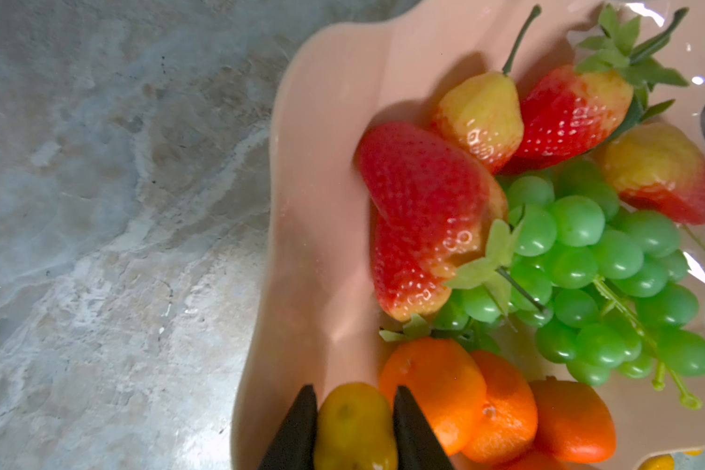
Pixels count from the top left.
The side of the gripper that the tangerines at (434,388) is on is the right.
The depth at the little kumquat at (355,437) is 0.076 meters.
To bring the jaws onto the fruit bowl at (316,175) vertically in the wrist view, the gripper should travel 0.055 meters up.
